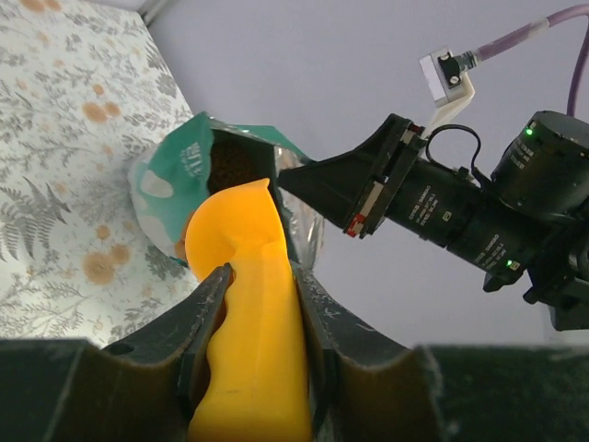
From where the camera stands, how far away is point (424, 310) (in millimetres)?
788

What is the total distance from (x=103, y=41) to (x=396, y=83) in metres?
0.531

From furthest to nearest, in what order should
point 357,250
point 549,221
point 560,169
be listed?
point 357,250 > point 549,221 > point 560,169

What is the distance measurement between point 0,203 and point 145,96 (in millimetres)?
367

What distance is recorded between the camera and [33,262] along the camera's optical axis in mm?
448

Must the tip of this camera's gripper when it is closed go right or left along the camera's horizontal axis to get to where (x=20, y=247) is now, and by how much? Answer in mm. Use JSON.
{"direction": "left", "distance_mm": 312}

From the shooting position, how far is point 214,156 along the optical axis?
36.9 centimetres

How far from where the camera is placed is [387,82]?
0.698m

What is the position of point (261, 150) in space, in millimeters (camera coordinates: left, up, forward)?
(30, 63, 357)

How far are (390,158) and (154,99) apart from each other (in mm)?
584

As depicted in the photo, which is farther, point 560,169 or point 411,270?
point 411,270

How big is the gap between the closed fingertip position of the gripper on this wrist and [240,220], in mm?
36

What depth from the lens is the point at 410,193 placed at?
0.311 meters

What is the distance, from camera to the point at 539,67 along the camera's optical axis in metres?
0.605

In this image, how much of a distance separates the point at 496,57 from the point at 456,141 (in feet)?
0.443

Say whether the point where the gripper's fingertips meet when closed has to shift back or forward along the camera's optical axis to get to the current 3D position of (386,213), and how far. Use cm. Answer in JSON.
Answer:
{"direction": "forward", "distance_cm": 17.4}

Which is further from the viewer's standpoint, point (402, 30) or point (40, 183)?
point (402, 30)

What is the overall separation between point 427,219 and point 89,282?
0.420 metres

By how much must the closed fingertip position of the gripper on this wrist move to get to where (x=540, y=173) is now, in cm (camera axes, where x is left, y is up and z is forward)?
(-17.0, 5.1, 11.5)

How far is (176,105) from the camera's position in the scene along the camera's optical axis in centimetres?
79.3

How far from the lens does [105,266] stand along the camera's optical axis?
0.522 metres

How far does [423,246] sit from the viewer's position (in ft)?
2.486

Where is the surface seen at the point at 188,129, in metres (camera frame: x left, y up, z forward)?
(0.102, 0.088, 0.374)

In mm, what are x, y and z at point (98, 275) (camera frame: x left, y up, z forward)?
(261, -73, 509)

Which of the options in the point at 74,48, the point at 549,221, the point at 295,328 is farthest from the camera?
the point at 74,48

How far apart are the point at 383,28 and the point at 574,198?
1.688ft

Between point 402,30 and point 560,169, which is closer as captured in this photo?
point 560,169
